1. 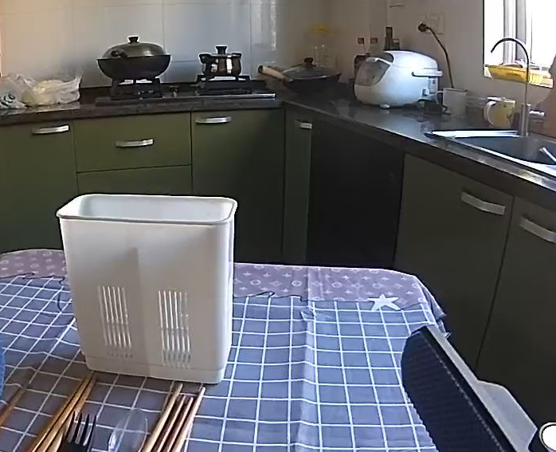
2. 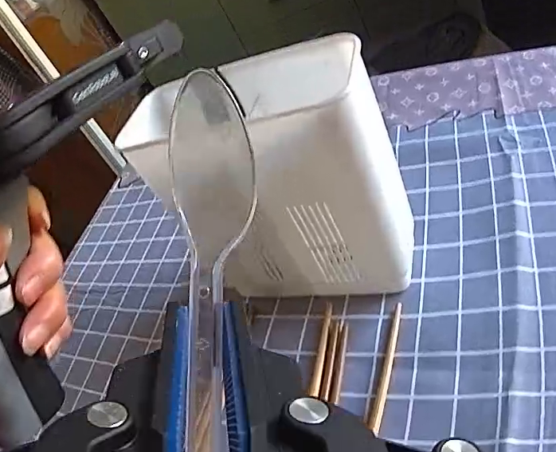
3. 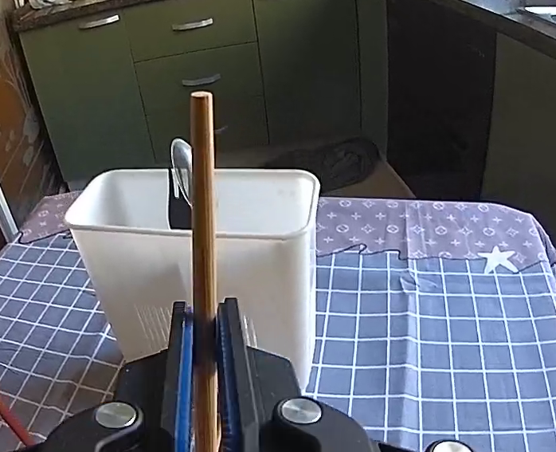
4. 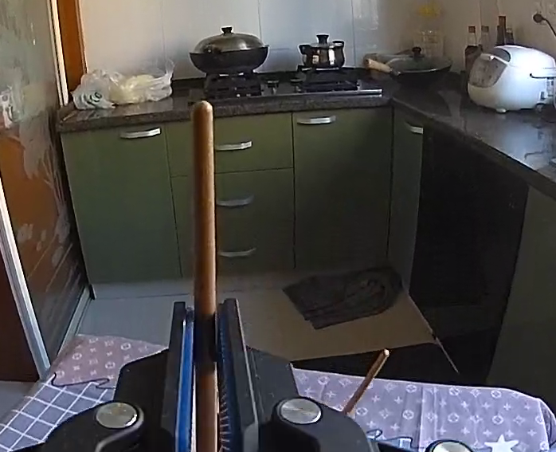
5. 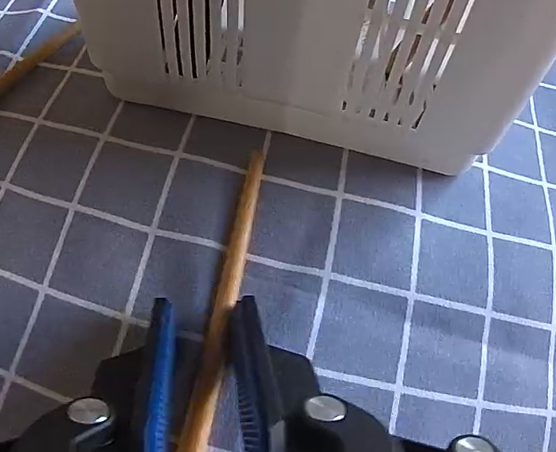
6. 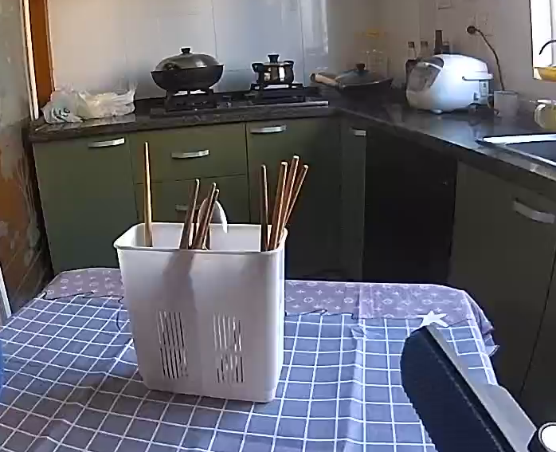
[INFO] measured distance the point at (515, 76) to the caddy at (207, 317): 1.69 meters
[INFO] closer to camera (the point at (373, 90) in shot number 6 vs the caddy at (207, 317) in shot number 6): The caddy at (207, 317) in shot number 6
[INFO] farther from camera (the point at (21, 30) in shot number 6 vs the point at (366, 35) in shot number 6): The point at (366, 35) in shot number 6
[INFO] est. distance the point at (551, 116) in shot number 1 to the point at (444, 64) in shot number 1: 0.64 meters
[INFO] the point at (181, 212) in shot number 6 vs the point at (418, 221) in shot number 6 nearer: The point at (418, 221) in shot number 6
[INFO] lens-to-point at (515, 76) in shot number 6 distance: 1.65 meters
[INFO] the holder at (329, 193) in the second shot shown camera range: 0.25 meters
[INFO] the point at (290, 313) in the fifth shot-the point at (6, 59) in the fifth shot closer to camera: The point at (290, 313) in the fifth shot
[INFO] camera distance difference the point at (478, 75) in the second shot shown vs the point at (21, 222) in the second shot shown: 0.27 meters
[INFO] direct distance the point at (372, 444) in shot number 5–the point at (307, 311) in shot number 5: 0.06 meters
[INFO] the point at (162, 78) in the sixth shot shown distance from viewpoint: 2.02 meters
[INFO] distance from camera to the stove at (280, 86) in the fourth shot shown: 1.97 meters
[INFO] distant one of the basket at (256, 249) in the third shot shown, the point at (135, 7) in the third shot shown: The point at (135, 7) in the third shot shown
